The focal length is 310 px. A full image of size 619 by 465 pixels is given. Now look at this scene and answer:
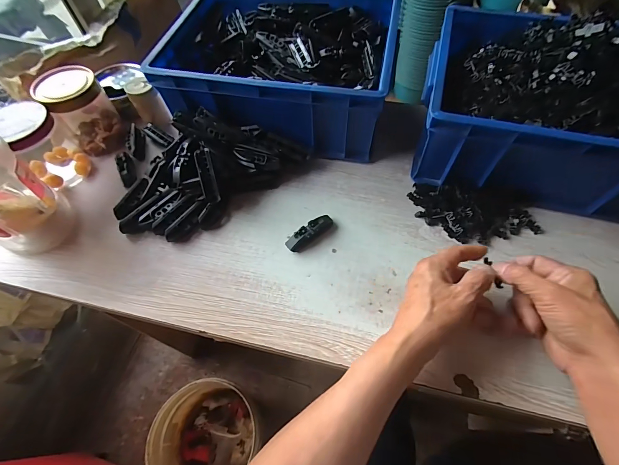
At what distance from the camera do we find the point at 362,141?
18.13 inches

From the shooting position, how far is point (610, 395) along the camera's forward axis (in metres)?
0.26

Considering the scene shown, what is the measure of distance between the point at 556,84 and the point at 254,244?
1.349 ft

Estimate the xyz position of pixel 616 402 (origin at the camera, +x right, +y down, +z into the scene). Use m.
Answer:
(0.247, 0.136, 0.252)

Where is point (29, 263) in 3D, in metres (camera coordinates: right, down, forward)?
(-0.380, 0.042, 0.425)

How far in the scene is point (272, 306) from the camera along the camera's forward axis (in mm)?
385

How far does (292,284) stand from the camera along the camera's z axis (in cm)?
39.8

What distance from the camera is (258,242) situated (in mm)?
432

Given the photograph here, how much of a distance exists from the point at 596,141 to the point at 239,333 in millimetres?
442

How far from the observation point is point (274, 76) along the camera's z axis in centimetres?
45.9

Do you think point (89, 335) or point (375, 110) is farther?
point (89, 335)

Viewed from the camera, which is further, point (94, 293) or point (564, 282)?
point (94, 293)

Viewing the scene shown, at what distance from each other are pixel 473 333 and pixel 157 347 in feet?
3.60

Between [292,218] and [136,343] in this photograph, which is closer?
[292,218]

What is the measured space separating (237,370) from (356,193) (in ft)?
2.79

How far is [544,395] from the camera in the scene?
0.33 m

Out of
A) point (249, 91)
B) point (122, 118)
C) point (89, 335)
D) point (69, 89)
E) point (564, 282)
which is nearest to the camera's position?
point (564, 282)

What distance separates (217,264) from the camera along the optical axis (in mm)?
416

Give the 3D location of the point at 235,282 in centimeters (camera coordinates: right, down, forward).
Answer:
(-9.4, 6.4, 40.1)

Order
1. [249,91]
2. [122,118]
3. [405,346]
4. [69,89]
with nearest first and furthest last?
1. [405,346]
2. [249,91]
3. [69,89]
4. [122,118]

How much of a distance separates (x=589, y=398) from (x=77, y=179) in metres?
0.69

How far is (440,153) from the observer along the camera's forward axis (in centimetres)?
41.8

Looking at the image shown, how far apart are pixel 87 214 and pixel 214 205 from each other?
0.652ft
